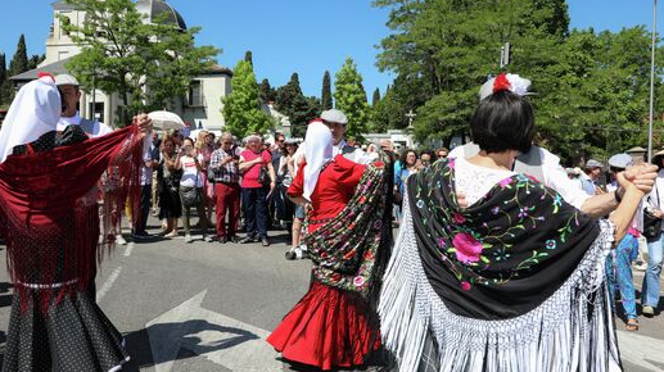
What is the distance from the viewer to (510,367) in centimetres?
224

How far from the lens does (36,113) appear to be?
3.30m

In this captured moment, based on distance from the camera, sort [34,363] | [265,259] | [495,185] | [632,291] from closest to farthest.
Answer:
1. [495,185]
2. [34,363]
3. [632,291]
4. [265,259]

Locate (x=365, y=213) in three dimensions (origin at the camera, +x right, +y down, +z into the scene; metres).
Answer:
(0.26, 0.22, 4.13)

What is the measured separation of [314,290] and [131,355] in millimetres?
1571

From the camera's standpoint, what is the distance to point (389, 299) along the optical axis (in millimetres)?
2711

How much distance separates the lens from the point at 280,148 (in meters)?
12.6

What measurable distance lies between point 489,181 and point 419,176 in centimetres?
42

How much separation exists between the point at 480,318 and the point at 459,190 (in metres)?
0.57

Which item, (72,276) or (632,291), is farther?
(632,291)

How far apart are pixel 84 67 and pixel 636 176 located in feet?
127

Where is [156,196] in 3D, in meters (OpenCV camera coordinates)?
(-5.00, 0.31, 14.82)

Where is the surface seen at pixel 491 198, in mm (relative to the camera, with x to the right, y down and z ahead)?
(668, 51, 2199)

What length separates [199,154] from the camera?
10662 mm

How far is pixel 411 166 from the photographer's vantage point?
13.8 m

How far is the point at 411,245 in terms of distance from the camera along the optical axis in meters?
2.61

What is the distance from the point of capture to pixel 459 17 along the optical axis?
1111 inches

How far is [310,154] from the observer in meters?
4.29

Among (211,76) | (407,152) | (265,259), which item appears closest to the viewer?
(265,259)

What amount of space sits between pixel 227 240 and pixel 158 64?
101 feet

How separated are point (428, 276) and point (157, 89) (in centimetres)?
3808

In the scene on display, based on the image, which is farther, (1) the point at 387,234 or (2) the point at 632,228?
(2) the point at 632,228

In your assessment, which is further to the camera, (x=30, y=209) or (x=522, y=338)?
(x=30, y=209)
